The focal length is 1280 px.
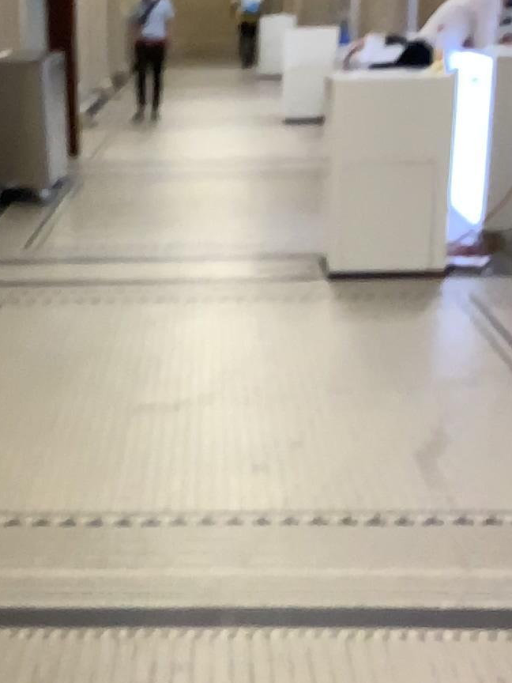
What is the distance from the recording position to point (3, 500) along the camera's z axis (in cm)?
377

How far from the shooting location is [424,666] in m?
2.85

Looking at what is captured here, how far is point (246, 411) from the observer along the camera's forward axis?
4.59m

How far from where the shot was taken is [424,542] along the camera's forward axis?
138 inches

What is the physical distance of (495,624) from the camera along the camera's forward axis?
3059mm

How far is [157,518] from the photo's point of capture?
366 cm
